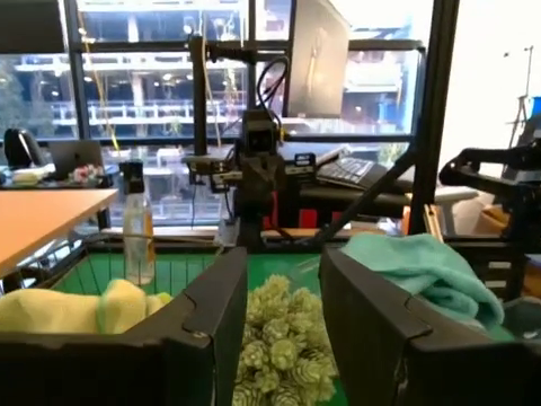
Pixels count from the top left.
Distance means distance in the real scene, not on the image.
How much distance lies between pixel (371, 342) and pixel (254, 161), point to point? No need to be exact.
Answer: 21 in
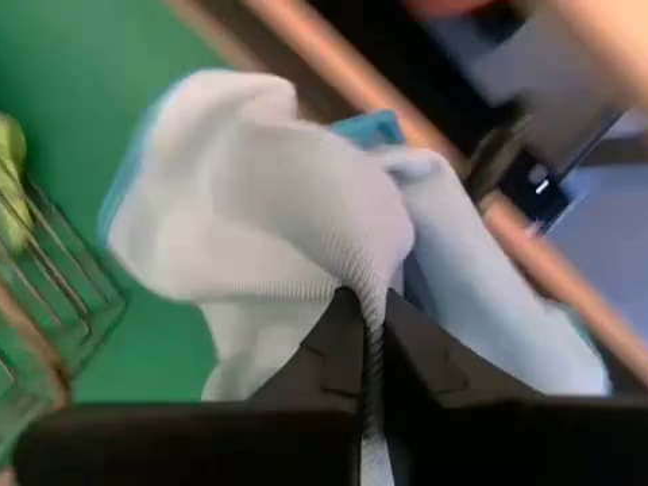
How much distance lies between pixel (201, 85) and pixel (618, 363), point to point? No need to be exact.
Answer: 10 in
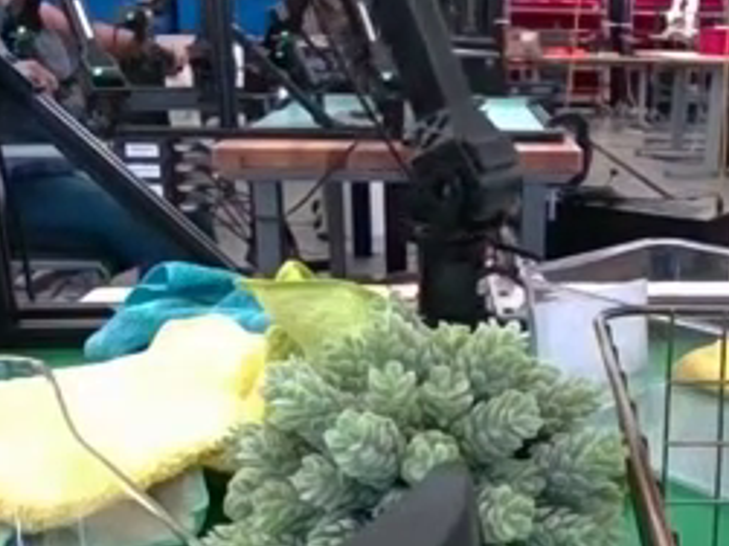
How much distance lies between pixel (431, 94) and pixel (707, 370), point to point? No need to be exact.
Answer: 13 in
